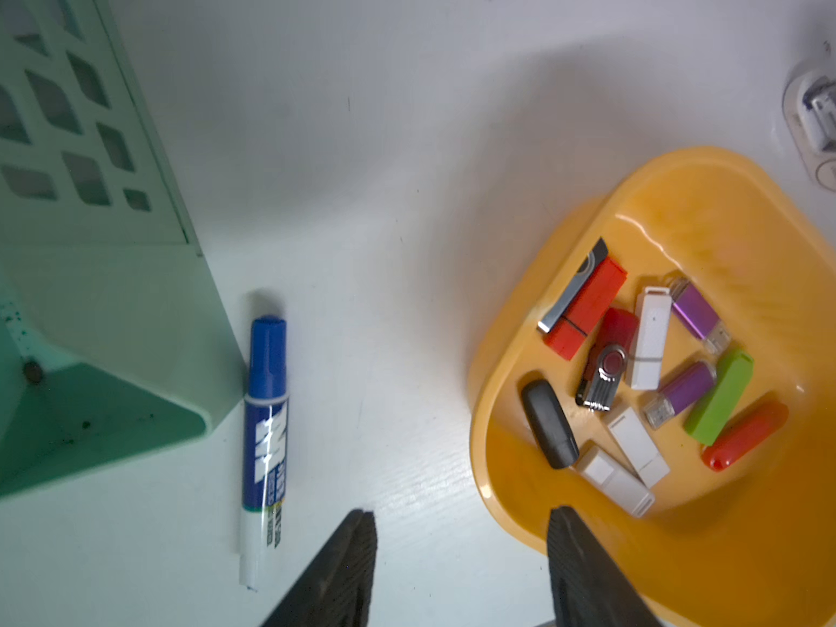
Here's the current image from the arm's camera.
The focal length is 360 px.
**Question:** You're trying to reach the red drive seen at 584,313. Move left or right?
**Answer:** Pretty sure it's right.

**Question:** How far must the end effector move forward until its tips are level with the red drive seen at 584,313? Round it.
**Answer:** 0.11 m.

